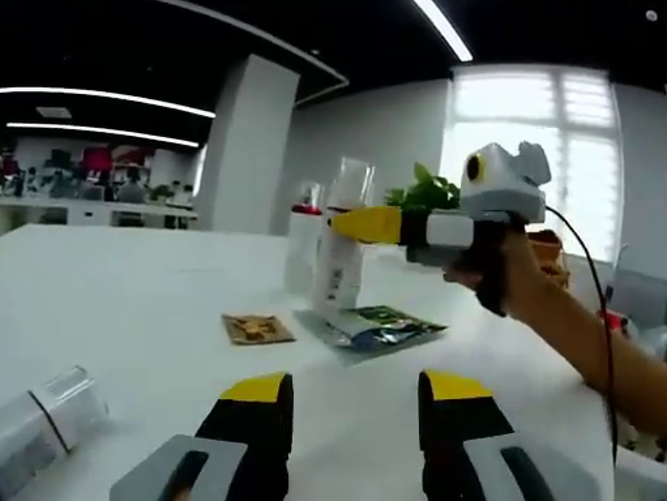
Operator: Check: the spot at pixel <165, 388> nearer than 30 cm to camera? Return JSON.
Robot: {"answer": true}
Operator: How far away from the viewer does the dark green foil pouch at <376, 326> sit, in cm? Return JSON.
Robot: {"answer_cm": 31.5}
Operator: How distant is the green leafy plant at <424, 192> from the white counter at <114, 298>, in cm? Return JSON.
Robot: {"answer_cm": 96.1}
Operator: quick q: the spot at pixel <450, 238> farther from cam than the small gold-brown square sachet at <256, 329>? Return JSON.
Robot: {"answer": false}
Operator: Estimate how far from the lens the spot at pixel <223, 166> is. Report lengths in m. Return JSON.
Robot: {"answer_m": 2.593}
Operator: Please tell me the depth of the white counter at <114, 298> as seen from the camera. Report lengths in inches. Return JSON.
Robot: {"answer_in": 9.9}
